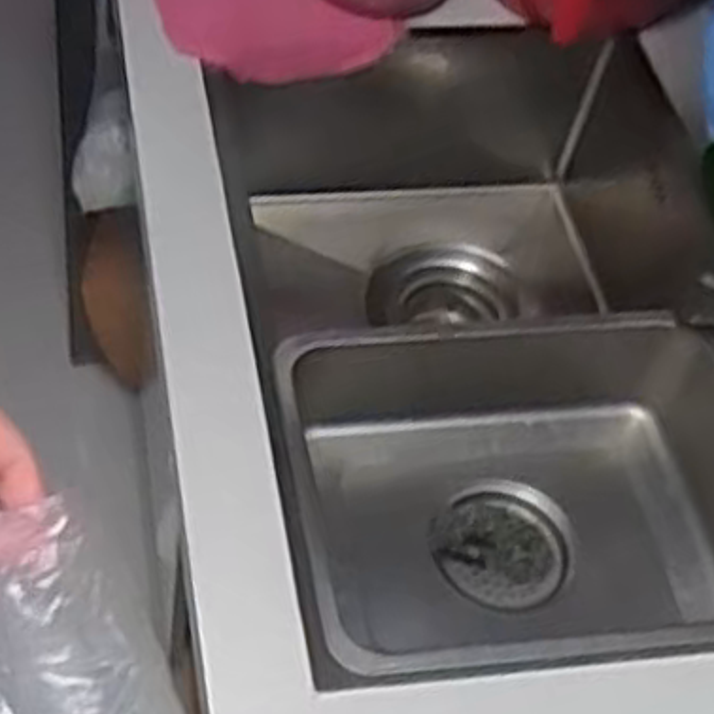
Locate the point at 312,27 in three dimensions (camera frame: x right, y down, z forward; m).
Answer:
(-0.047, -0.342, 1.300)

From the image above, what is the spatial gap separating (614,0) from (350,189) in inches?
14.02

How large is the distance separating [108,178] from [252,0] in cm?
27.9

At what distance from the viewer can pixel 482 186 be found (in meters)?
1.478

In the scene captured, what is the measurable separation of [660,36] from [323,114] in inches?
14.08

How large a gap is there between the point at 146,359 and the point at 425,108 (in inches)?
29.17

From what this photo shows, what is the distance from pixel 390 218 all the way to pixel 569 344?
0.394m

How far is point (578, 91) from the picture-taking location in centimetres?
138.3

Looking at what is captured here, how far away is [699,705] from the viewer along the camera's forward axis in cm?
85.4

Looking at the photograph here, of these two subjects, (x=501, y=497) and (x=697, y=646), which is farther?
(x=501, y=497)

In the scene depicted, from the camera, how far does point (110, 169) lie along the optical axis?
1.432 meters

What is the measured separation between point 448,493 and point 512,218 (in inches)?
16.89

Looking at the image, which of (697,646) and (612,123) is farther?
(612,123)

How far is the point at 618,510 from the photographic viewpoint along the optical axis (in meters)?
1.179

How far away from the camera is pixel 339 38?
4.265 ft

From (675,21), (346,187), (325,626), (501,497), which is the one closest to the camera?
(325,626)

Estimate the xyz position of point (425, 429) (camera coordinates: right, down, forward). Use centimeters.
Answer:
(5.9, 6.3, 108.7)

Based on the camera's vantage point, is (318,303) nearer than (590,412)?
No

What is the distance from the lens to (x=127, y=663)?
0.371 meters

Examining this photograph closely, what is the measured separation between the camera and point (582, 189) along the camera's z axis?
4.962 feet

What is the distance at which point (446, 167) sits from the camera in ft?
4.887

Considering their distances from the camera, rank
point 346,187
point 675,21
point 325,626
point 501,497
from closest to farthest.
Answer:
point 325,626, point 501,497, point 675,21, point 346,187

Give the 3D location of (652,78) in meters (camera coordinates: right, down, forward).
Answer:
(0.315, -0.299, 1.384)
